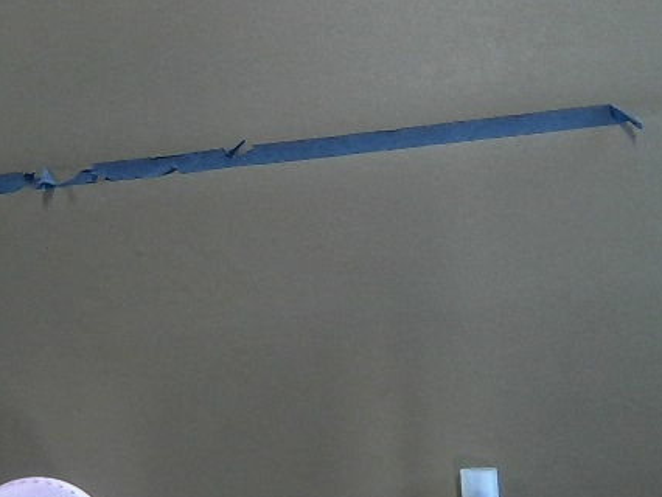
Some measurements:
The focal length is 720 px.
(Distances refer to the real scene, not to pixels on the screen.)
**Question:** How far would I have to move to get from the spot at pixel (605,182) to the spot at pixel (135,418) in a straight line? Tell me briefly.
**Answer:** I get 0.242 metres.

**Question:** The spot at pixel (153,59): less than 0.22 metres from camera?
**Answer:** Nope.

**Question:** Roughly how far is the spot at pixel (404,70) from the spot at pixel (78,334) in the actual scene? Tell me briefly.
**Answer:** Best guess: 0.201 metres.

**Question:** camera to the spot at pixel (605,182) distance pls
Tell me briefly.
**Answer:** Its depth is about 0.336 metres.

